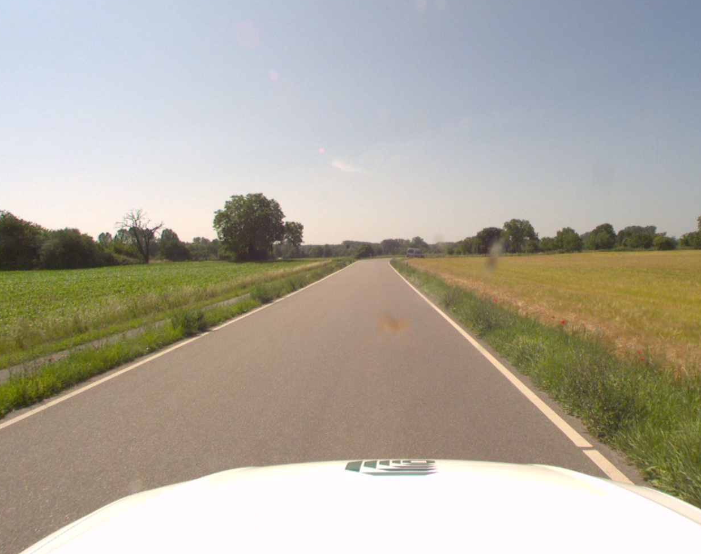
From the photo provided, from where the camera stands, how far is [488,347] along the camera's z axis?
29.4 feet

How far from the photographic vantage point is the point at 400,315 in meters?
13.9

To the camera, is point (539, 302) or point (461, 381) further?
point (539, 302)

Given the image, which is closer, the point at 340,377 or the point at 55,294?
the point at 340,377

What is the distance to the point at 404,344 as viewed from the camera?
9.36m

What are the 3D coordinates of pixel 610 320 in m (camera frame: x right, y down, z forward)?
(5.99, 0.98, 12.34)

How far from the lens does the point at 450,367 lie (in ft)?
24.1

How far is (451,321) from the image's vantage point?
12486 millimetres

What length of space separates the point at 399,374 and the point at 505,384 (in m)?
1.37

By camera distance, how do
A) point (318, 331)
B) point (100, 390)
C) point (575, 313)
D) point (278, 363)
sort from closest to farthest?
point (100, 390)
point (278, 363)
point (318, 331)
point (575, 313)

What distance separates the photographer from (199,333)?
11.9m

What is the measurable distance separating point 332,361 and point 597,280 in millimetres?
25656

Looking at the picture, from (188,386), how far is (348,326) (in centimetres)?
524

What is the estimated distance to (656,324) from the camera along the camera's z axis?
37.2ft

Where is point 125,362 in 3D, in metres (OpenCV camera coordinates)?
(-3.45, 1.30, 8.82)

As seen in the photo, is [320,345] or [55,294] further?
[55,294]

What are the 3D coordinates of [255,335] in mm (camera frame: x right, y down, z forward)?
(-1907, 1153, 11342)

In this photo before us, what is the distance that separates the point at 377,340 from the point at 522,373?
345 centimetres

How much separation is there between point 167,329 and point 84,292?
105 feet

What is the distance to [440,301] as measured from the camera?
56.8 feet

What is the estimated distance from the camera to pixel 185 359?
898 cm

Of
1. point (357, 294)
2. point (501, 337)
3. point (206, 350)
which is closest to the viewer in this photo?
point (501, 337)

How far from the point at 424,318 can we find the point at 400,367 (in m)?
5.90
